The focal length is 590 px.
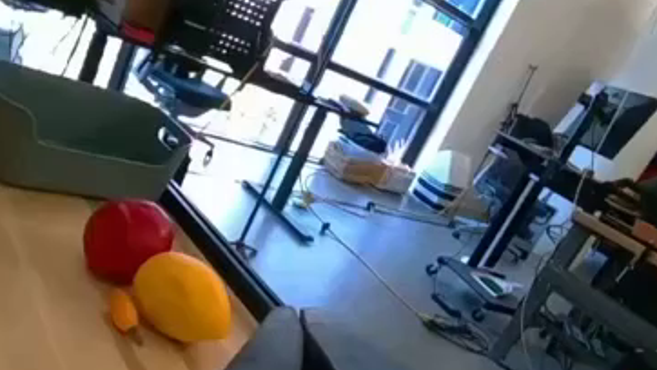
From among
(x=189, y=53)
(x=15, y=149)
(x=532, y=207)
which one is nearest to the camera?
(x=15, y=149)

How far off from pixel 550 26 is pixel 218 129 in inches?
125.26

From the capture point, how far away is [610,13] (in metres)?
5.75

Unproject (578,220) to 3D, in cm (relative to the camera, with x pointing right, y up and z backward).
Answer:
(121.4, -18.2, -306.2)

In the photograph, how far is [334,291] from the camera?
3049 mm

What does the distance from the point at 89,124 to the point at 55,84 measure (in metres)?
0.06

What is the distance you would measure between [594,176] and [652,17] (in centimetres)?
314.2

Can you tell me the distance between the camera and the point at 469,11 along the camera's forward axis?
17.885 ft

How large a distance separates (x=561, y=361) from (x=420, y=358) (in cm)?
104.7

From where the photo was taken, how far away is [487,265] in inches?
171.85

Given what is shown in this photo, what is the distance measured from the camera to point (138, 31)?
2.40 metres

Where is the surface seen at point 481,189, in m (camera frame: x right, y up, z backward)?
(1.388, -0.054, -5.655)

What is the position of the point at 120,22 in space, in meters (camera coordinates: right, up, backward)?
(-0.861, 0.672, -2.397)

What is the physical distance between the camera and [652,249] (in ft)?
9.21

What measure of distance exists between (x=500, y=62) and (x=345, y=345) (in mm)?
5678

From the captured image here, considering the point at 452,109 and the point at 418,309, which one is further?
the point at 452,109

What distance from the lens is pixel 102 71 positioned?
3470 millimetres

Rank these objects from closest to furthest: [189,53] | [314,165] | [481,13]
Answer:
[189,53] → [314,165] → [481,13]

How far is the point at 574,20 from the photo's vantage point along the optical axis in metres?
5.61

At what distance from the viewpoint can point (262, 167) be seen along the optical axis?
4.41 m

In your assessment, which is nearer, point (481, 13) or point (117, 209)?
point (117, 209)

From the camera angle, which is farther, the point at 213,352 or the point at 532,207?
the point at 532,207

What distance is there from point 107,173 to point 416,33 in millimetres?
4917
